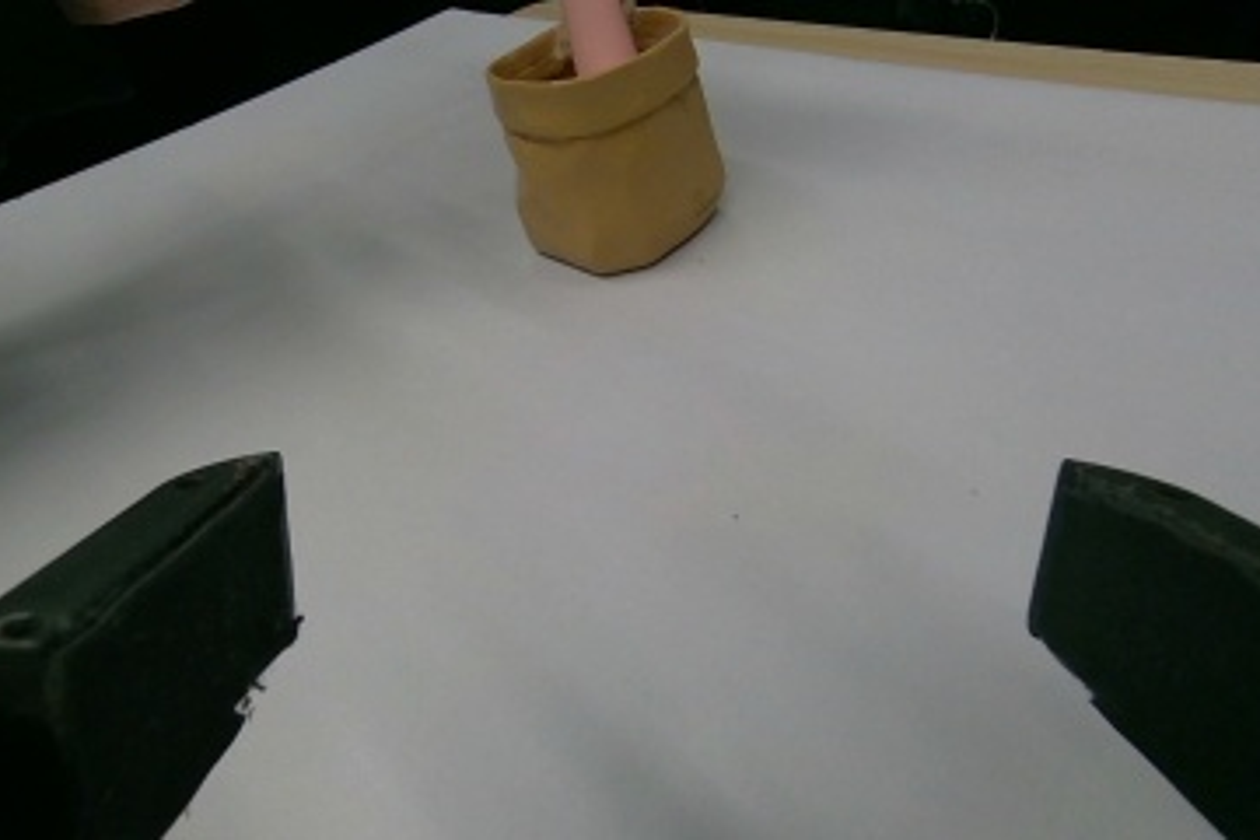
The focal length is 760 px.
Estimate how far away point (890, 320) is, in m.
0.250
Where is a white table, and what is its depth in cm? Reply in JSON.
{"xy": [680, 474], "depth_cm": 21.9}
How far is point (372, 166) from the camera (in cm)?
43.2
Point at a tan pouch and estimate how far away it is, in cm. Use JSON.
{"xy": [614, 159], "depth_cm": 26.6}
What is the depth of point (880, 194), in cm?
30.6
